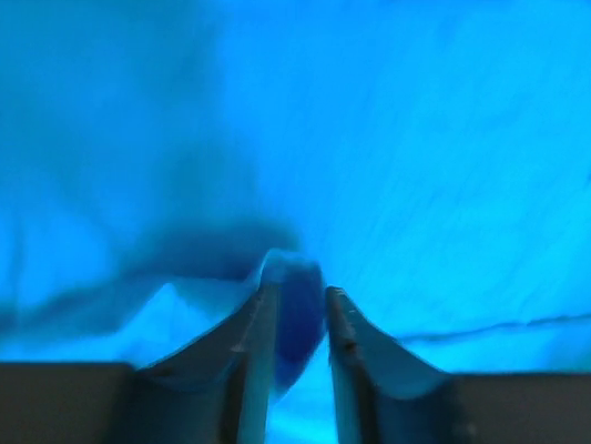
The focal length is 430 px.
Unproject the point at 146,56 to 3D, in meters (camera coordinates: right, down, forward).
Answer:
(-0.053, -0.059, 0.157)

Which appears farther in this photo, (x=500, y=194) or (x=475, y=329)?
(x=475, y=329)

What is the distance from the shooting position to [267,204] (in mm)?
198

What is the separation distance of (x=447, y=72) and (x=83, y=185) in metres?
0.165

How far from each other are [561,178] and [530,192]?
0.023 meters

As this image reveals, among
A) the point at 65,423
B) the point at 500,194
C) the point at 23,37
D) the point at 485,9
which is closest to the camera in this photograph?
the point at 65,423

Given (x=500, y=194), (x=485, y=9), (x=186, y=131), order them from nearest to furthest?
(x=186, y=131) → (x=485, y=9) → (x=500, y=194)

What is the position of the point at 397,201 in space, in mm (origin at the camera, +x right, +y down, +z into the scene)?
(53, -10, 223)

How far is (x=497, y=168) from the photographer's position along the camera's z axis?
0.777 ft

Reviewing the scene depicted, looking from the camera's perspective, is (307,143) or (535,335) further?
(535,335)

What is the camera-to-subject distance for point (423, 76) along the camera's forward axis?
19.7cm

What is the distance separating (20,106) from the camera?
5.91 inches

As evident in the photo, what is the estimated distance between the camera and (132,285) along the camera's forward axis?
19.1 cm

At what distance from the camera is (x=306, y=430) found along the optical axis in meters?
0.278

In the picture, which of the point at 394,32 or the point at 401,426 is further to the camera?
the point at 394,32

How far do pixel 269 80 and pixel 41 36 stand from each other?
0.259 feet

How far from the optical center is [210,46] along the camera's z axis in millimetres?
162

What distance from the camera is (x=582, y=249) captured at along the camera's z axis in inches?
11.73

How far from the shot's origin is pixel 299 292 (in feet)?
0.600

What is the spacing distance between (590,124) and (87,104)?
0.861 feet

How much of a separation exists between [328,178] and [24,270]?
13.3cm

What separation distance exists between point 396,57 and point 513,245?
152 millimetres

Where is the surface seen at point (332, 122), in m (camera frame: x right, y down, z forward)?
(0.016, -0.044, 0.192)
